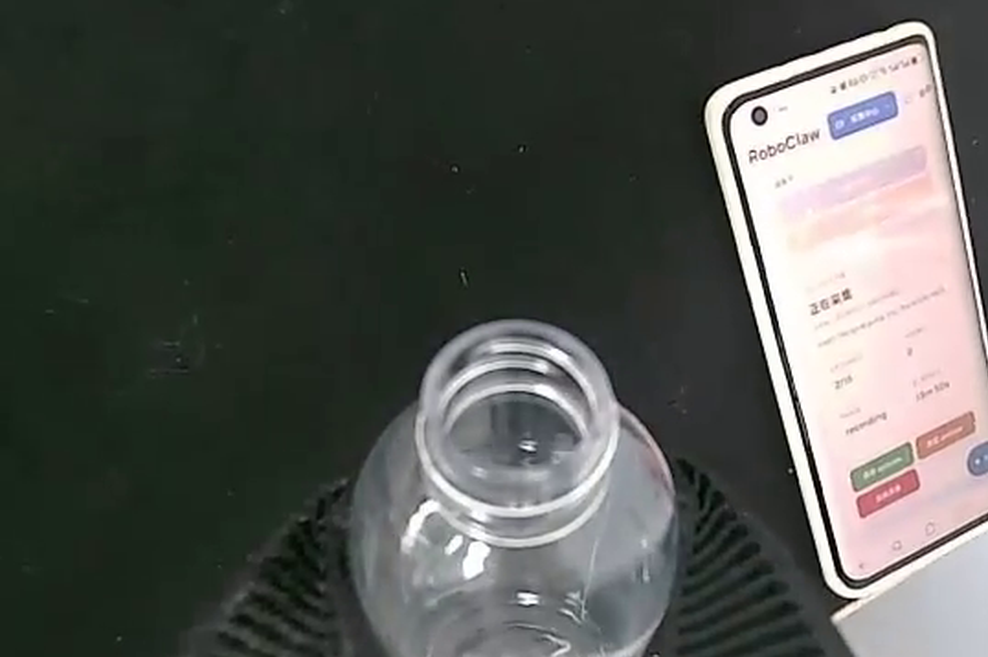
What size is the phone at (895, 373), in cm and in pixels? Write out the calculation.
Real size ≈ 15.8 cm
Edges: (812, 55), (941, 549)
Apparent size = √((941 - 812)² + (549 - 55)²) = 511 px
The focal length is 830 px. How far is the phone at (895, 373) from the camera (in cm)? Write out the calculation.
Depth = focal length · real size / apparent size = 830 · 15.8 / 511 = 25.7 cm
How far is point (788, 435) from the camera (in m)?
0.247
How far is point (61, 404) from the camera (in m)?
0.190
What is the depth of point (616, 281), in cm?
22.4
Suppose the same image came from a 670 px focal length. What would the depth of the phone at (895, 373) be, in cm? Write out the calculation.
Depth = focal length · real size / apparent size = 670 · 15.8 / 511 = 20.7 cm
